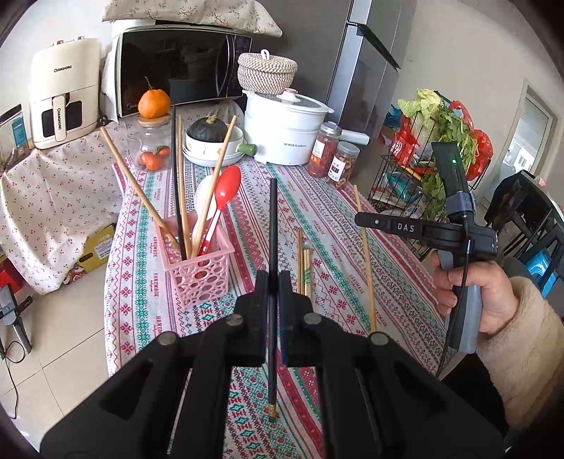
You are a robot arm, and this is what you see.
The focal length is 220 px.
**So how far away from us is the counter at pixel column 317, row 211 in this picture, in centimetres?**
46.6

**Range to the surface at column 98, row 143, in centimetres?**
42.7

**Estimate how far the surface at column 98, row 228 lies from the microwave at pixel column 183, row 71 in the physical scene. (Unit: centimetres)**
52.1

**As seen in the photo, which lies farther from the camera: the fridge at pixel column 366, row 59 or the microwave at pixel column 183, row 71?**
fridge

**which is deeper the surface at column 236, row 266 or the surface at column 102, row 174**
surface at column 102, row 174

**How far is the surface at column 98, row 228 from me, looking through this camera, in centimetres?**
48.8

**Is the separation between the surface at column 443, row 234 and the camera under 6 cm?**
no

